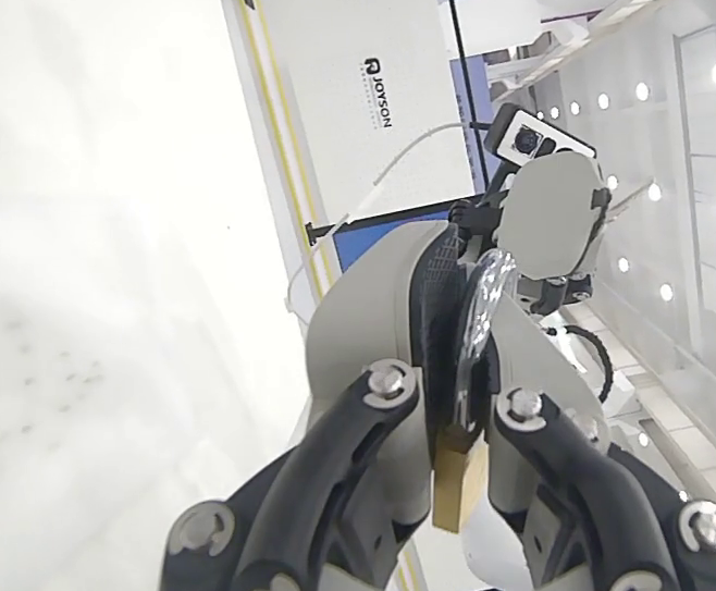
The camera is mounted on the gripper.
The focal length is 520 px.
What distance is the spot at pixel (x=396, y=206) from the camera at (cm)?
326.7

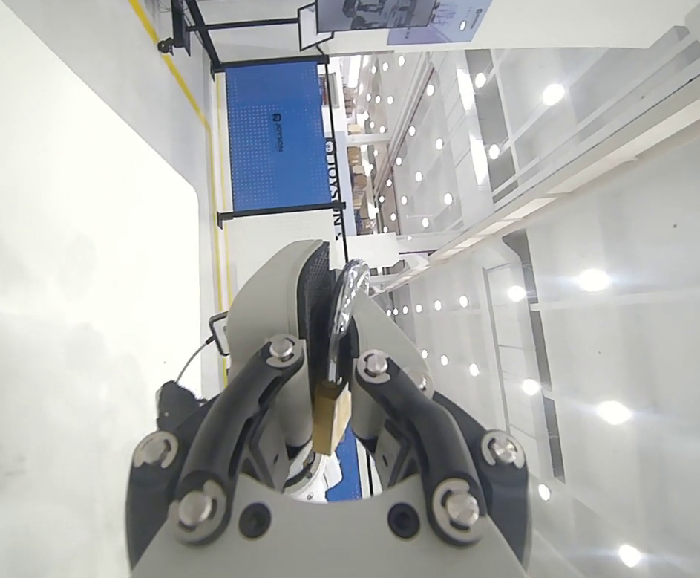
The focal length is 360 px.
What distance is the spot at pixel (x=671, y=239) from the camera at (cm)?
567.9

